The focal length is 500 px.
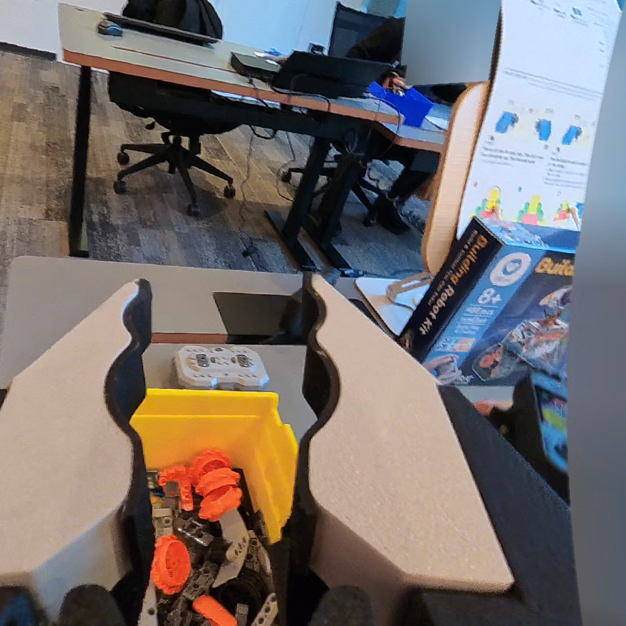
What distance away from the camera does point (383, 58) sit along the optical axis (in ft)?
8.55

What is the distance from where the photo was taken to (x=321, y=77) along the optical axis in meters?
1.77

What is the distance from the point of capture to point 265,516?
41.5cm

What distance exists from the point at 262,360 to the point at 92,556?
0.57 meters

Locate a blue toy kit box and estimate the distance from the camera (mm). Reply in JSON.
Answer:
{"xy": [492, 305], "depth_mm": 632}

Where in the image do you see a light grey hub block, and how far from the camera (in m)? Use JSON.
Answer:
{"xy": [222, 366], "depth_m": 0.541}

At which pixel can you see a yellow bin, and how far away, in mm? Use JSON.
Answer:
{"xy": [214, 434], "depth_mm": 435}

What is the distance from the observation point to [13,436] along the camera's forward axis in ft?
0.25

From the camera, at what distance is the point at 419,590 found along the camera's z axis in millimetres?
64

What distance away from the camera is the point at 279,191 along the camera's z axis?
121.36 inches

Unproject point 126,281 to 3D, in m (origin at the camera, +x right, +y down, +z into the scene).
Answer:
(-0.262, -0.044, 0.661)

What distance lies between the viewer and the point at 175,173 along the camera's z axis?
2.77 meters

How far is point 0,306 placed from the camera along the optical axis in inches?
58.87

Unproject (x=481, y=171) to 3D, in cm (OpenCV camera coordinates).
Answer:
(19.8, -17.4, 66.9)
